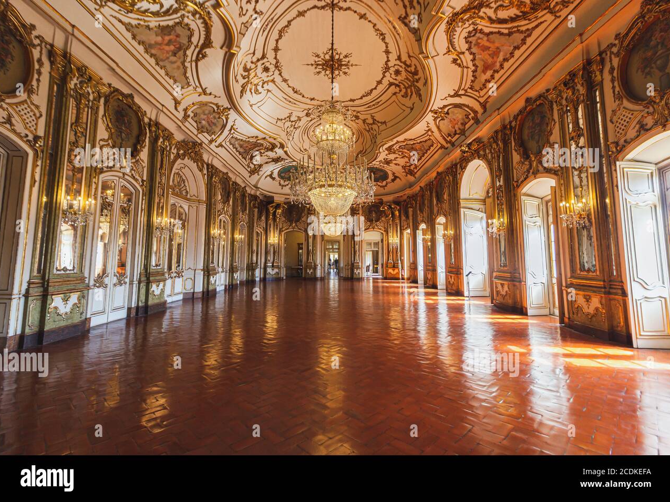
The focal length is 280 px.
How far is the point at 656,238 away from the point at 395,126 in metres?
8.06

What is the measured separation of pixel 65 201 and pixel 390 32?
7618mm

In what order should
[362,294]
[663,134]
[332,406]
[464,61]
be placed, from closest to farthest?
[332,406]
[663,134]
[464,61]
[362,294]

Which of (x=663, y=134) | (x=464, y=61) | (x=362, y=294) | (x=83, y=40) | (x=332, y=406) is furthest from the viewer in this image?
(x=362, y=294)

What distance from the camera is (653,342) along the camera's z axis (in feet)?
13.6

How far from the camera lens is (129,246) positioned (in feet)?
21.5

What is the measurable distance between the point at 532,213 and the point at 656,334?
3385 mm

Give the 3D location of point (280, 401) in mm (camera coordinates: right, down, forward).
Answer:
(-482, 1340, 2474)

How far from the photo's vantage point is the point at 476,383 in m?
2.86

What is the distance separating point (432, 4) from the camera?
520 centimetres

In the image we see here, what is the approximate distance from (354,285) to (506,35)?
10.9 metres

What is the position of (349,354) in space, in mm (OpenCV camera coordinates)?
(204, 1405, 3788)

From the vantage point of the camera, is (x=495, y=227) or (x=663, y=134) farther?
(x=495, y=227)

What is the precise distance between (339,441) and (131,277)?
6690 mm

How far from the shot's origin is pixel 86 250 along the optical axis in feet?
17.1

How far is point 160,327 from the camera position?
17.7 feet

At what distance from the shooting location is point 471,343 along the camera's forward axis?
430 centimetres

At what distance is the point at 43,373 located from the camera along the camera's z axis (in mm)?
3178

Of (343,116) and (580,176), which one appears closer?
(580,176)

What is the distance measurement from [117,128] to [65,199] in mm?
2171

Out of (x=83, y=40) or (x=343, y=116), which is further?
(x=343, y=116)

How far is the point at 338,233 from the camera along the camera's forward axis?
62.4 feet
